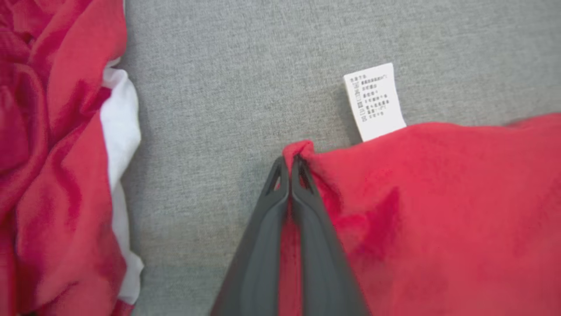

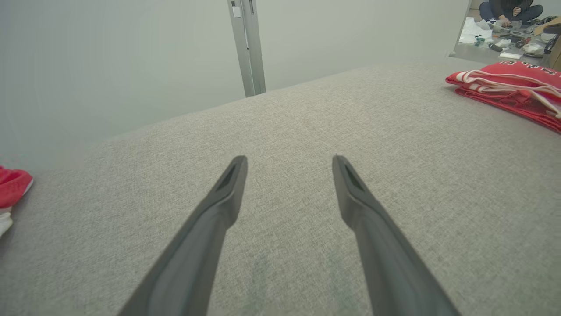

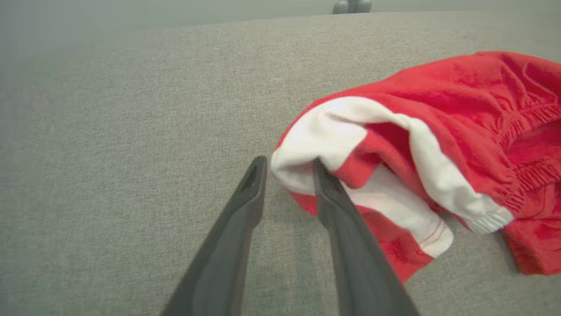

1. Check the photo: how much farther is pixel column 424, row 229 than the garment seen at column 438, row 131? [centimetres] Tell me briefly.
4.0 centimetres farther.
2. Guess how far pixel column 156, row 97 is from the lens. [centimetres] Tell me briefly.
20.7 centimetres or so.
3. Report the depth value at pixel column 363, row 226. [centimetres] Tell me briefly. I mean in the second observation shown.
7.6 centimetres.
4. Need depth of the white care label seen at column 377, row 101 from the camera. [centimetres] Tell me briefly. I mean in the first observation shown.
10.9 centimetres from the camera.
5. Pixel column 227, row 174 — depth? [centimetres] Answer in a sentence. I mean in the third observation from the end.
I'd say 11.3 centimetres.
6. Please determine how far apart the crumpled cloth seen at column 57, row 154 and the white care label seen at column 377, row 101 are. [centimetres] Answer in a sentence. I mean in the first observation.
The distance is about 15.8 centimetres.
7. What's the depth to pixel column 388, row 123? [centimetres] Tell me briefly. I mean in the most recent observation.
About 8.9 centimetres.
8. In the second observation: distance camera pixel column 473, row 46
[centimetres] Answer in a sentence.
I'd say 182.8 centimetres.
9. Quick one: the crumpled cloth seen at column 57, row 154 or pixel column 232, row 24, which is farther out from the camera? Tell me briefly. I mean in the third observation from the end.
Looks like pixel column 232, row 24.
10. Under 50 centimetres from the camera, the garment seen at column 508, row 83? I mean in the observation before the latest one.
yes
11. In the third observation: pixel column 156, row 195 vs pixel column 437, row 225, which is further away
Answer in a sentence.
Pixel column 156, row 195 is farther.
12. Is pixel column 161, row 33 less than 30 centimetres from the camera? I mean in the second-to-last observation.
no
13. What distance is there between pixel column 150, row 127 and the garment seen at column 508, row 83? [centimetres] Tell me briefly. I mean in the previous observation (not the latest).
Approximately 50.7 centimetres.
